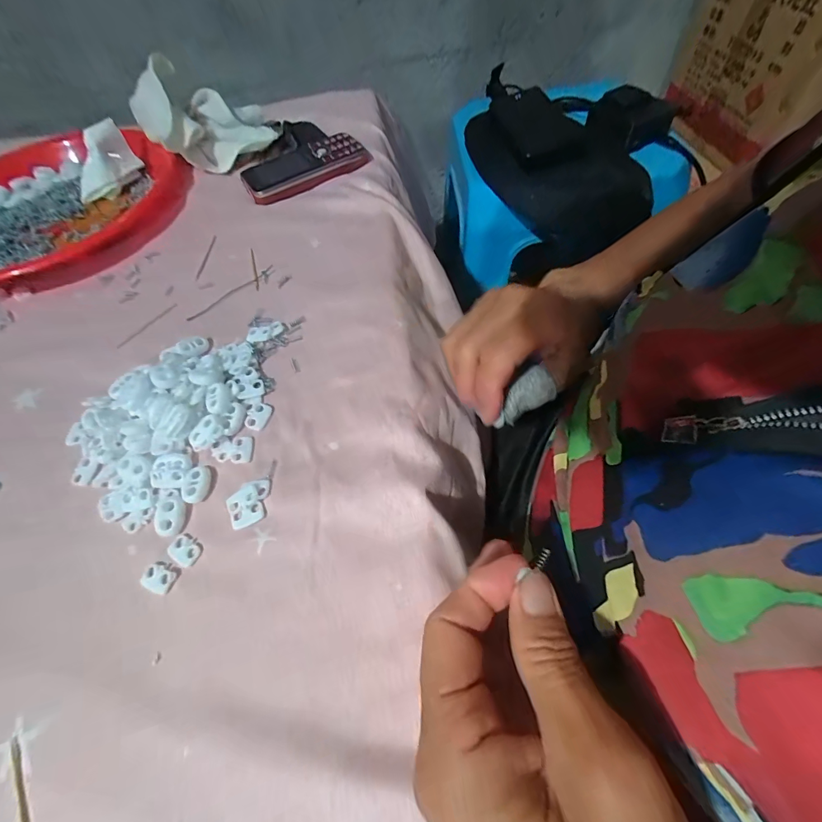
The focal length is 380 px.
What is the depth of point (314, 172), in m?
0.367
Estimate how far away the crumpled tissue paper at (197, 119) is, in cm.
39.2
